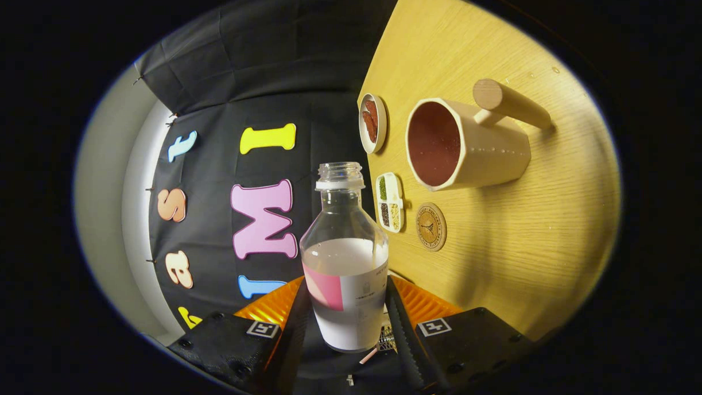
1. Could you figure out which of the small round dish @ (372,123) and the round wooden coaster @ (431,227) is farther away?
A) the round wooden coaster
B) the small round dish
B
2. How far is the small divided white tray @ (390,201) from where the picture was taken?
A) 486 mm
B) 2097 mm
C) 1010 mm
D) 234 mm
A
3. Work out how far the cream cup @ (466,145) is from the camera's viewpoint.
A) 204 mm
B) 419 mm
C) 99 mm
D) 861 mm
C
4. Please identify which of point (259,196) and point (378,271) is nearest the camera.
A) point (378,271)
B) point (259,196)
A
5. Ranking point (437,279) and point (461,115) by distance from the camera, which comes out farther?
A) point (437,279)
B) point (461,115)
A
